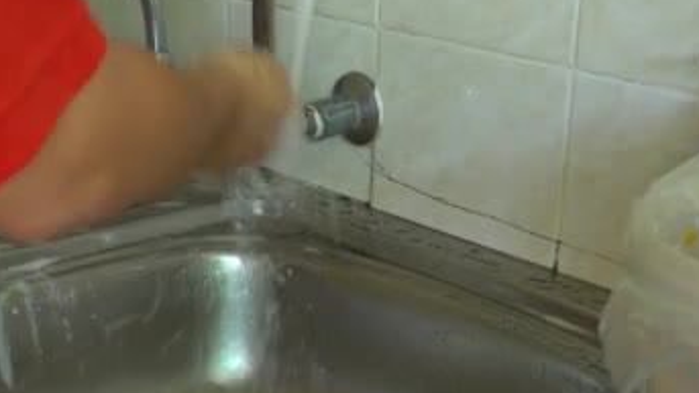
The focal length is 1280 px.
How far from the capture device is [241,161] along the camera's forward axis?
71 centimetres

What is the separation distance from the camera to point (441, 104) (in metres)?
1.11

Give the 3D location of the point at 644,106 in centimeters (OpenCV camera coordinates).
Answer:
(22, -7, 96)

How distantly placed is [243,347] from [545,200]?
34 cm

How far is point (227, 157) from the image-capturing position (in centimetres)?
69

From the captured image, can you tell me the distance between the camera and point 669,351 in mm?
546

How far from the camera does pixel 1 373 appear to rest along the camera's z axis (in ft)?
3.57

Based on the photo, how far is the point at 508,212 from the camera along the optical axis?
108 centimetres

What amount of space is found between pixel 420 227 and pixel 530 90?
0.19 meters

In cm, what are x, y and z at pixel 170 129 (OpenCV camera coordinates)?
(-8, -3, 59)

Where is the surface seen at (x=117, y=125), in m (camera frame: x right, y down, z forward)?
(-0.10, -0.03, 0.54)

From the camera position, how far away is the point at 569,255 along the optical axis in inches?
41.4

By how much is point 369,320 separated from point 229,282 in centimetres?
16

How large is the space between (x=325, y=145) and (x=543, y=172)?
10.4 inches

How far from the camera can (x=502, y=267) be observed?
1086 mm

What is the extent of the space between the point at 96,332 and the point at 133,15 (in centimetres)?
43

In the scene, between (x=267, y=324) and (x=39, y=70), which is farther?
(x=267, y=324)

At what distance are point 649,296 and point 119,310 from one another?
711mm

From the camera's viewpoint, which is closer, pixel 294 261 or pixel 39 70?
pixel 39 70

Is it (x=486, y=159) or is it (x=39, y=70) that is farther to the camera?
(x=486, y=159)

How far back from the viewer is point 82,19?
0.51 meters
